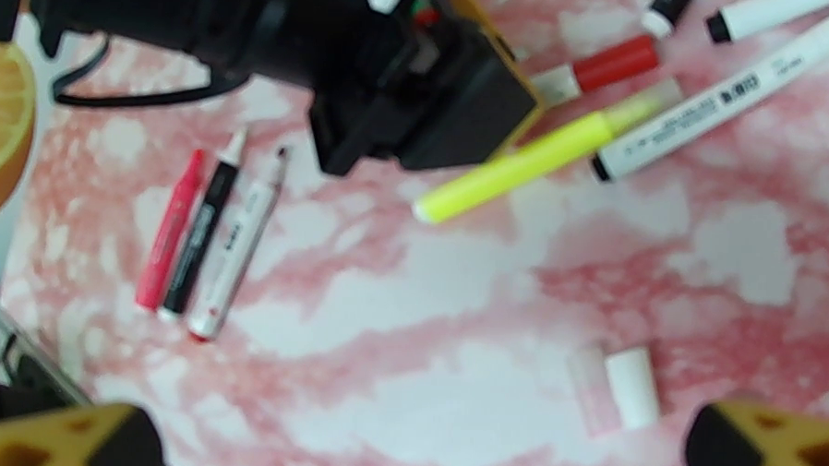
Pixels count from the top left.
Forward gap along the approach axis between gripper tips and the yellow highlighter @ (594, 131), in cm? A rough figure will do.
about 17 cm
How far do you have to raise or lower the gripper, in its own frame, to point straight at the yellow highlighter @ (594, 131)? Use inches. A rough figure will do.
down 1 in
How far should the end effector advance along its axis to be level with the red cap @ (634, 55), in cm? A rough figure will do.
about 19 cm
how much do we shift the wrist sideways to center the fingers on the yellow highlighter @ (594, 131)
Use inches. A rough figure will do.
right 3 in
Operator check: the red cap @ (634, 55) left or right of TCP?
right
